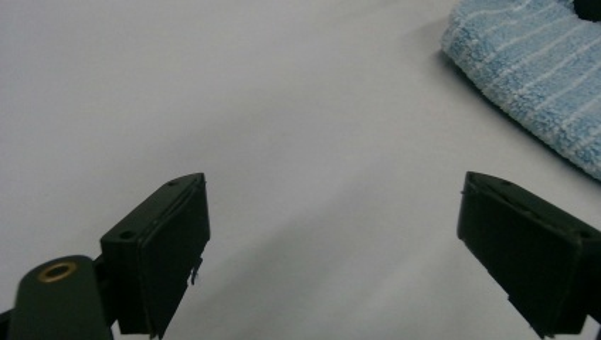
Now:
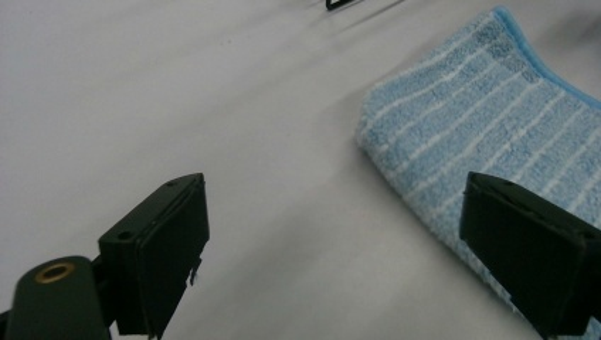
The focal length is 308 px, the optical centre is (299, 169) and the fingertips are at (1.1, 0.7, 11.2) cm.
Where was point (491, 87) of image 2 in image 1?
[555, 17]
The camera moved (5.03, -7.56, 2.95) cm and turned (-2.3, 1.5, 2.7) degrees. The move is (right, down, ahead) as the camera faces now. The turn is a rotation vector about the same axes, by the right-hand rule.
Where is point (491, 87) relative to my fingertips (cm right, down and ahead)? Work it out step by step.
Match in image 1: (555, 17)
Lens distortion: small
Without the rotation = (555, 17) rotated by (2.3, -1.5, -2.7) degrees = (539, -7)
Shift in y = -7 - 87 = -94 px
Pixels from centre = -7 - 169 = -176 px
Depth = (focal length * move down - pixels from centre * move ahead) / shift = (308 * (-7.56) - (-176) * 2.95) / (-94) = (-2328.48 - (-519.2)) / (-94) = -1809.28 / (-94) = 19.2 cm
Right of the camera ≈ 12.1 cm
Down from the camera ≈ -5.2 cm
From the fingertips = (right, down, depth) - fingertips = (12.1, -5.2, 19.2) - (1.1, 0.7, 11.2) = (11.0, -5.9, 8.0) cm
Between the fingers? no
